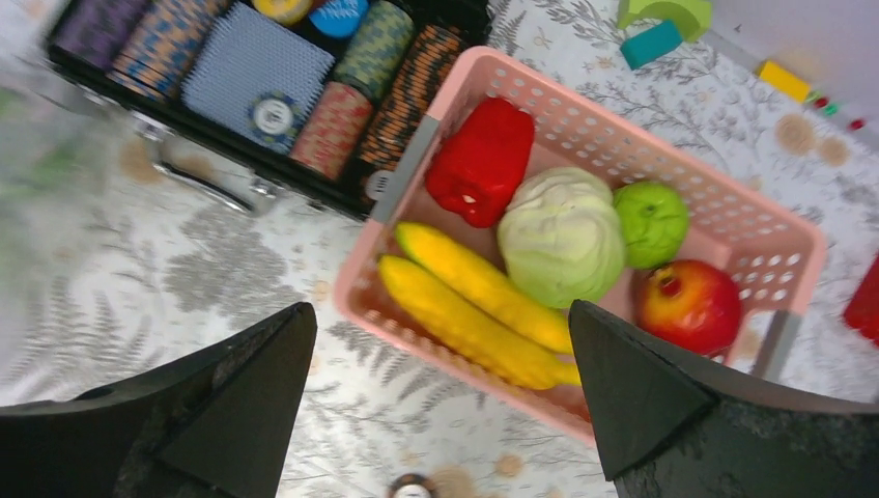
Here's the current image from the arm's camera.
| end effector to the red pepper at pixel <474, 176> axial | 6.4 inches |
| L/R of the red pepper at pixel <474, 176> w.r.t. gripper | Right |
